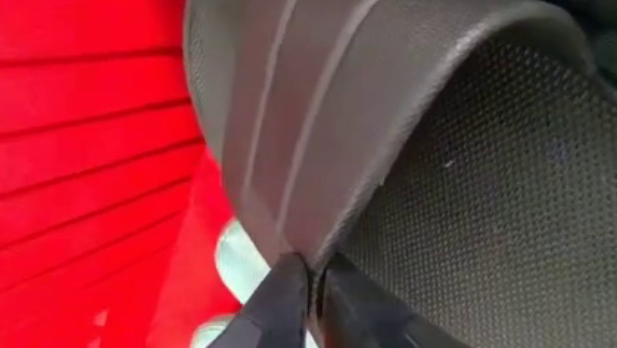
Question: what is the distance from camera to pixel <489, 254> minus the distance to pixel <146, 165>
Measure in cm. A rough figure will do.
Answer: Roughly -13 cm

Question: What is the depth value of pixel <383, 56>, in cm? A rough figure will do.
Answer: Roughly 11 cm

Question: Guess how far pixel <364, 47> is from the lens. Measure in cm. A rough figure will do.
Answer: Roughly 11 cm

